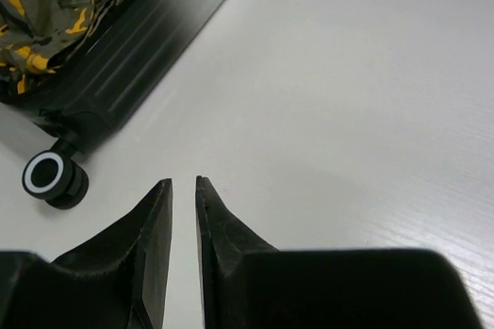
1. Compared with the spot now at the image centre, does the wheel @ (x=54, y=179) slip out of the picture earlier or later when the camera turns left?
later
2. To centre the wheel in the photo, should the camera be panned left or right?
left
